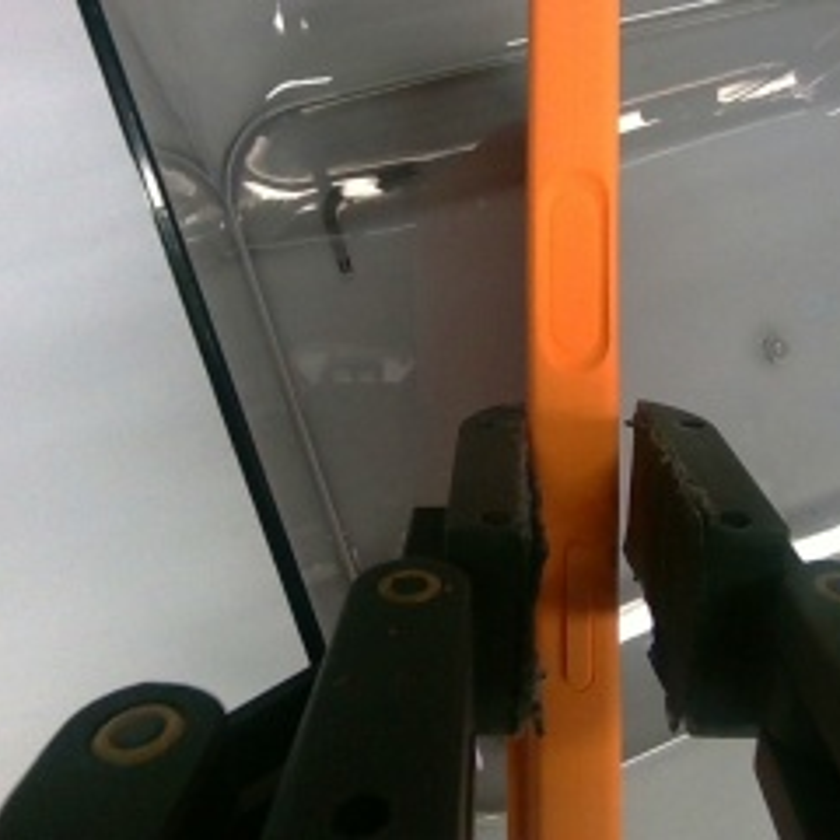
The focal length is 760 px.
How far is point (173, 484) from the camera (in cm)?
15.7
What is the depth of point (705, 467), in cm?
8.7
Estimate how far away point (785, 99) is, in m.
0.189
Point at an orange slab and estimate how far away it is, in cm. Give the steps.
Position in the image: (579, 264)
Edges: (530, 420), (617, 420)
Span in the image = 617 - 530 = 87 px
True span ≈ 1.0 cm
Depth = focal length × true span / span in the image = 760 × 1.0 / 87 = 8.7 cm
